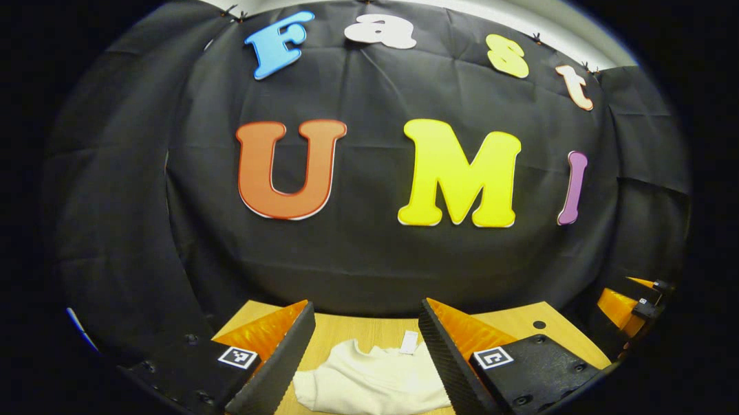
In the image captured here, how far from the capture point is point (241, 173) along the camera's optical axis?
19.89 inches

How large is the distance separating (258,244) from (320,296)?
247 mm

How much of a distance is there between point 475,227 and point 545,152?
34.3 cm

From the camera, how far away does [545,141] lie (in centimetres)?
46.5

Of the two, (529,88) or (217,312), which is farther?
(217,312)

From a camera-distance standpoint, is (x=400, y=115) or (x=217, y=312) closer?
(x=400, y=115)

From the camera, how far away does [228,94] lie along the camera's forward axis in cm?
45.5

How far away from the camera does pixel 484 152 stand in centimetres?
48.5

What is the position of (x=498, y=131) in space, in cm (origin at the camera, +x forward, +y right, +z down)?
(47.6, 33.7, -23.0)

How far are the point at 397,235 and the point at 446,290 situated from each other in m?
0.253

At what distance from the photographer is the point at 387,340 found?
1.663 ft

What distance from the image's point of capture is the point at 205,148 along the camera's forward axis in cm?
48.3

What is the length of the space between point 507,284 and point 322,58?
0.927 metres

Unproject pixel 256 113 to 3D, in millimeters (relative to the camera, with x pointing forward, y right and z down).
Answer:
(472, -295, -280)

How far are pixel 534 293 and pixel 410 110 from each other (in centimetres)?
81.3

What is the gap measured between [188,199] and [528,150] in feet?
3.321

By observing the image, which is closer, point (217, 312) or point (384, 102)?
point (384, 102)

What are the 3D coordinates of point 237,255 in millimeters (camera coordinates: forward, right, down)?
(557, -393, 158)

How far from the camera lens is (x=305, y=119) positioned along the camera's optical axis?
0.479 meters

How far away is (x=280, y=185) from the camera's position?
0.517m

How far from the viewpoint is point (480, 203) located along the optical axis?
0.517 m
